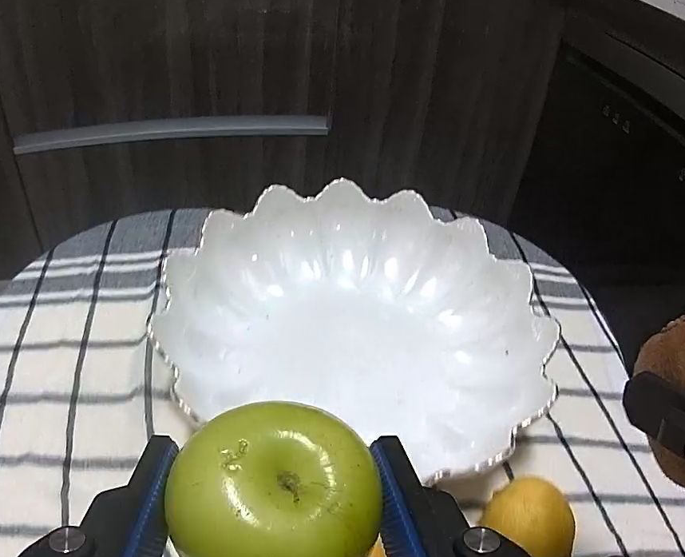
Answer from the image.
Operator: What's the range from the camera to the spot at column 228, row 315? A rough figure will do. Write numbers in words.
Robot: thirty-seven centimetres
Operator: From where this photo was taken, how far away is the spot at column 461, row 95? A rough figure will do. Write numbers in words.
Robot: eighty-five centimetres
Operator: Find the distance between the spot at column 413, row 433 and the camera. A rough figure will do. Write numbers in words.
Robot: thirty-two centimetres
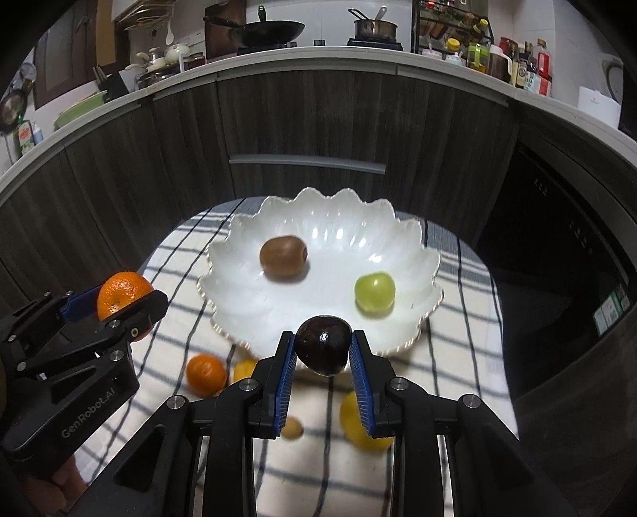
Operator: What's the range from the camera to the spot at column 243, row 202? A rough figure will do. Write numbers in words.
Robot: forty-eight centimetres
Operator: From where this photo was taken, how far away is the spot at column 118, row 307? A rough figure will do. Write numbers in words.
Robot: eleven centimetres
Operator: Find the distance between the spot at column 239, row 352 and the camera. A rough figure will do. Write numbers in words.
Robot: twenty-six centimetres
